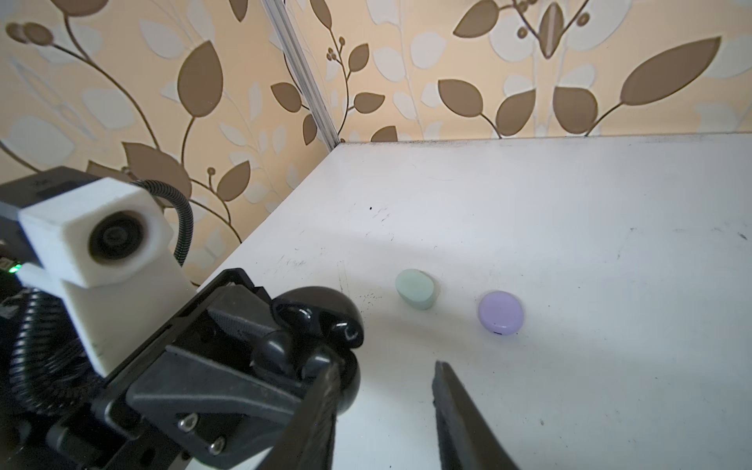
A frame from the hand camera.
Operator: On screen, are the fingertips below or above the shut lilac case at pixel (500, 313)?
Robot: below
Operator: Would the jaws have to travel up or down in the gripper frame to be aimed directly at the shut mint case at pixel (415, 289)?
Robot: down
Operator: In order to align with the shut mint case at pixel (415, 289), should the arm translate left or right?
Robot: right
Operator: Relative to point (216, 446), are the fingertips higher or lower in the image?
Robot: higher
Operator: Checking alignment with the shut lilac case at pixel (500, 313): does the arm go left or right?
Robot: right
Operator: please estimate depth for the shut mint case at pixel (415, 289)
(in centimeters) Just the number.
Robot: 35.5
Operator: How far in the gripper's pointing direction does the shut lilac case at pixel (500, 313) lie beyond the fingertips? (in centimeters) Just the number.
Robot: 16.9
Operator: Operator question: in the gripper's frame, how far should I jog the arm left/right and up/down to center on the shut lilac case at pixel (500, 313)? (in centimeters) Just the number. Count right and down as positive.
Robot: [13.7, 13.4]
